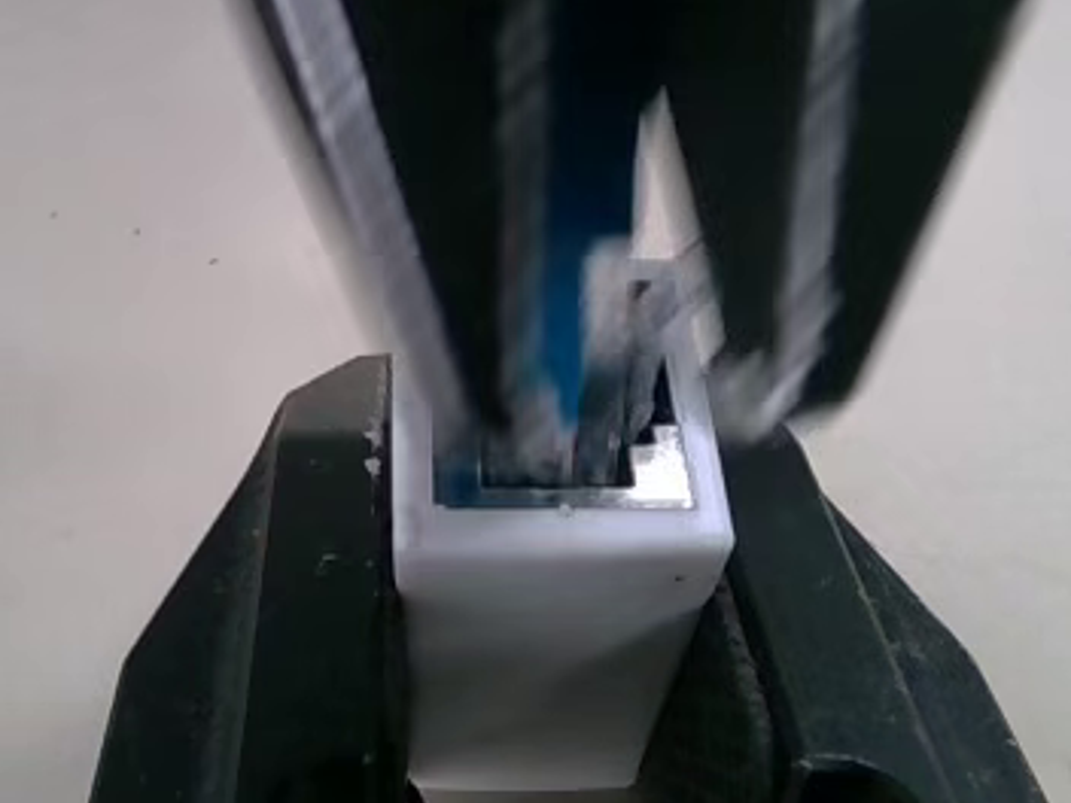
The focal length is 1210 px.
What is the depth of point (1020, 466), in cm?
10.7
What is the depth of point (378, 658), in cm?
6.2
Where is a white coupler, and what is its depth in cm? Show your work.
Pixel: (564, 609)
Edges: (397, 581), (730, 549)
Size in the image = √((730 − 397)² + (581 − 549)²) = 335 px
True size ≈ 1.8 cm
Distance from the camera = focal length × true size / size in the image = 1210 × 1.8 / 335 = 6.5 cm
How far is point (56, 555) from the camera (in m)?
0.10
